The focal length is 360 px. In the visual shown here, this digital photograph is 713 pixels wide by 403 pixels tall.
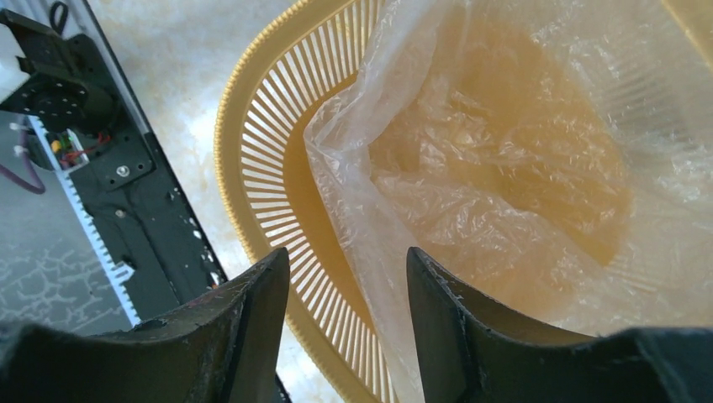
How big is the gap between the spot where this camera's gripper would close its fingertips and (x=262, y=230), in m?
0.051

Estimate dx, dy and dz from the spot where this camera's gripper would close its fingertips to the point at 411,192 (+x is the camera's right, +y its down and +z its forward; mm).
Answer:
(48, -30, 142)

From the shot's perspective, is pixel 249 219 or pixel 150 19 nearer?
pixel 249 219

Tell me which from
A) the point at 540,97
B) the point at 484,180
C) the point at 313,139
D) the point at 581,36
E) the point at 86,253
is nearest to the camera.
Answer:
the point at 313,139

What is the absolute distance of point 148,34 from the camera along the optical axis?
1.535 feet

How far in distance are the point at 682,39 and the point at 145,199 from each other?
522 millimetres

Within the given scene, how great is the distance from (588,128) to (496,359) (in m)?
0.241

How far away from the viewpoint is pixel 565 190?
0.263 m

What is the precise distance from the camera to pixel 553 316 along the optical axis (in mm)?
236

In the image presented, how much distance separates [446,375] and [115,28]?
57.5cm

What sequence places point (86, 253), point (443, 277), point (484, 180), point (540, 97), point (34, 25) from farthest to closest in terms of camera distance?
point (86, 253)
point (34, 25)
point (484, 180)
point (540, 97)
point (443, 277)

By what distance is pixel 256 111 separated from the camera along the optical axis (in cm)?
18.3

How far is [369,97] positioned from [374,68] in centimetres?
1.3

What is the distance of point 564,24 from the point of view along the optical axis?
221 millimetres

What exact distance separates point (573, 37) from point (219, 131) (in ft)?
0.707

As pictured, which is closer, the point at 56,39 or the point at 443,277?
the point at 443,277

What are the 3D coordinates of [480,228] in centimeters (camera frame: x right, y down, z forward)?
(9.1, 1.8, 26.8)

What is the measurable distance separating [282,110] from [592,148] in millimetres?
207

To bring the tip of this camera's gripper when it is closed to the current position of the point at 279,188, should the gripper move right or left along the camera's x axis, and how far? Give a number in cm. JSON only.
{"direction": "left", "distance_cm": 3.9}

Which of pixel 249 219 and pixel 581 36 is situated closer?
pixel 249 219

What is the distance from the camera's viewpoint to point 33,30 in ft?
1.110

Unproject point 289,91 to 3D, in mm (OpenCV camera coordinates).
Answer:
(-36, -60, 196)

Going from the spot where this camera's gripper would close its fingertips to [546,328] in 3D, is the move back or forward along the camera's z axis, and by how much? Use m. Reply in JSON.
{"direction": "back", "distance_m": 0.076}

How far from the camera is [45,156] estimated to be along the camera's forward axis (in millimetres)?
460

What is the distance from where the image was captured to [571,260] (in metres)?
0.240

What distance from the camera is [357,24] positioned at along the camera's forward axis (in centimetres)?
19.9

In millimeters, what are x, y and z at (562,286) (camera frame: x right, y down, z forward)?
(137, 55, 240)
